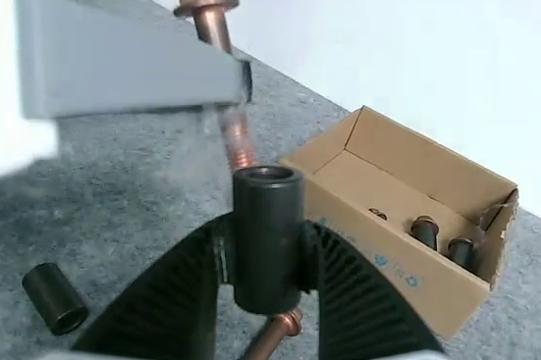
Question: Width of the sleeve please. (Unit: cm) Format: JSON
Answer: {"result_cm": 1.7}

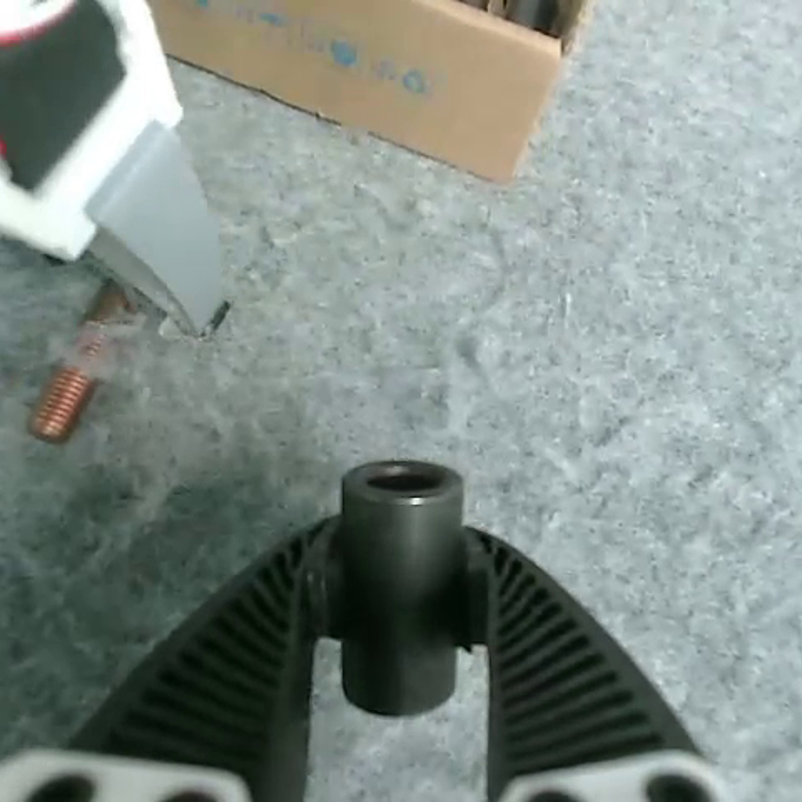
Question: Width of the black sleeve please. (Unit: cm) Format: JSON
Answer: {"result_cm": 1.9}

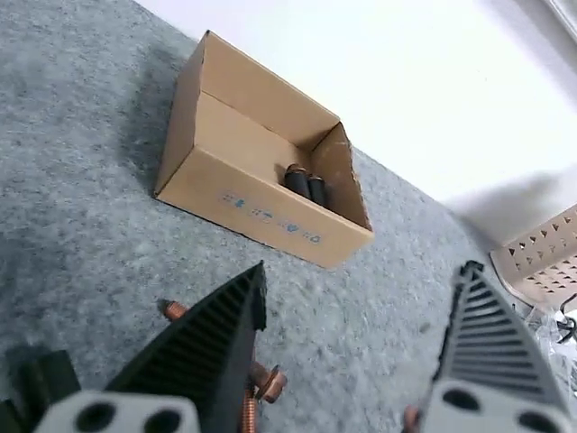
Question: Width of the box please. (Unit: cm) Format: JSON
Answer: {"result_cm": 16.2}

